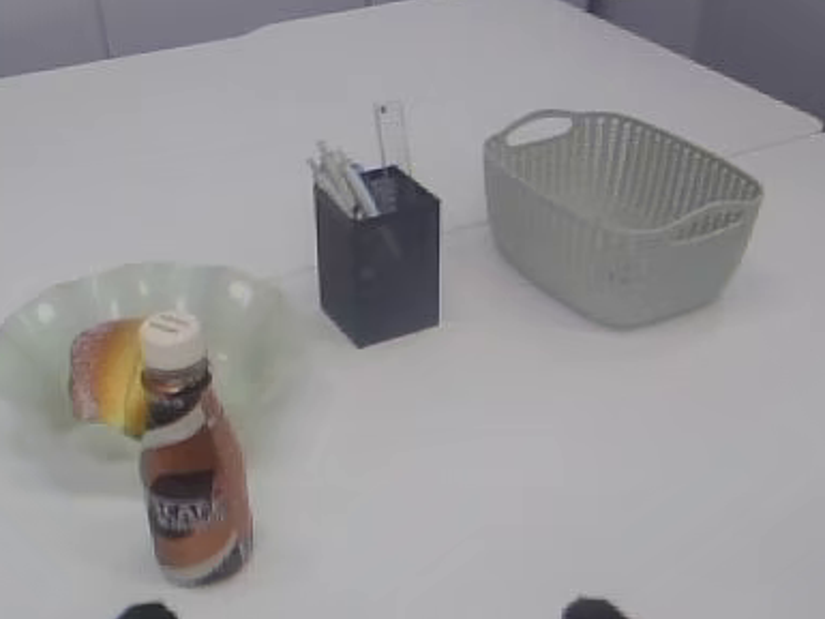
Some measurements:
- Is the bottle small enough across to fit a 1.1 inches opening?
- No.
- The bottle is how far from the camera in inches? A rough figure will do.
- 21 inches.
